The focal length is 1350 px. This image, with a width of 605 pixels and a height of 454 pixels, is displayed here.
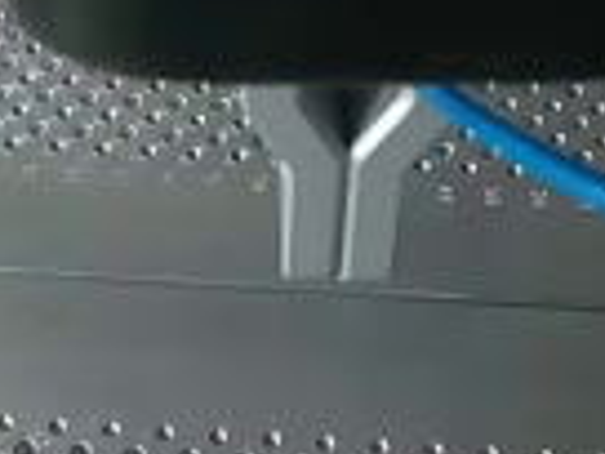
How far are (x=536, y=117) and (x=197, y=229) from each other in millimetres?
164

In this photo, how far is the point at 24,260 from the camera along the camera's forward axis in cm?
54.6

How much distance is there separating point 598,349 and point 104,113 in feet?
0.772

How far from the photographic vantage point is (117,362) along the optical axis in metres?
0.517

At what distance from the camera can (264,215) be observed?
566 millimetres

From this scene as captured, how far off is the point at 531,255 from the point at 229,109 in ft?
0.488

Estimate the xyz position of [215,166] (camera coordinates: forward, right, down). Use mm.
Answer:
(582, -38, -26)

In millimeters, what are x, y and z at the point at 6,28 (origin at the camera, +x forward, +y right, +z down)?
(630, -140, -93)

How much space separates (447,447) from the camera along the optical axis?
0.503m

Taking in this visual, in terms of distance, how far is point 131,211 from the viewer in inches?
22.22

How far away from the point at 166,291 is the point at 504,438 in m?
0.143

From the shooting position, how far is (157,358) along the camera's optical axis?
520mm

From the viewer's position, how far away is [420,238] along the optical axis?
1.849 ft

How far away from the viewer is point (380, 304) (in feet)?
1.774

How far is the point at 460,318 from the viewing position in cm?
54.0

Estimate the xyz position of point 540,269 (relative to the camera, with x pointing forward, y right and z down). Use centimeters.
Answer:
(55.7, 9.7, 1.7)

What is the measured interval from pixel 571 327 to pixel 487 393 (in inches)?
1.91
